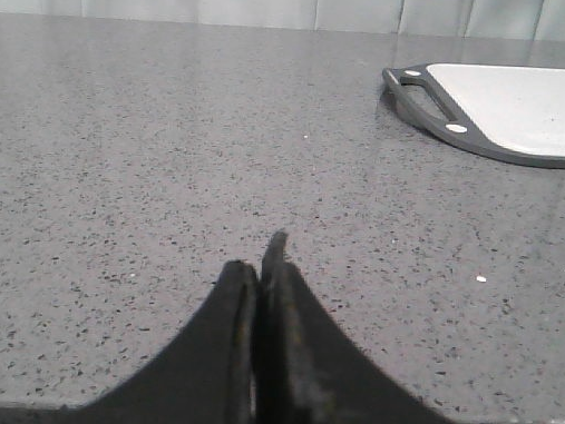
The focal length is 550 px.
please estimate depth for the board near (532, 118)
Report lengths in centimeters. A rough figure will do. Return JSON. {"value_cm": 44}
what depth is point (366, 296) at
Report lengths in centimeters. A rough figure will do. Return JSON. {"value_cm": 24}
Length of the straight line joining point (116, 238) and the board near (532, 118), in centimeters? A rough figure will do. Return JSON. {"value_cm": 34}
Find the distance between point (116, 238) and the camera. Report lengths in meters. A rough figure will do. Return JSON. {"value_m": 0.27}
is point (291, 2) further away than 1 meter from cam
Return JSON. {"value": false}
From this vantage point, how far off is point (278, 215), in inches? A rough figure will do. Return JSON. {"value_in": 12}
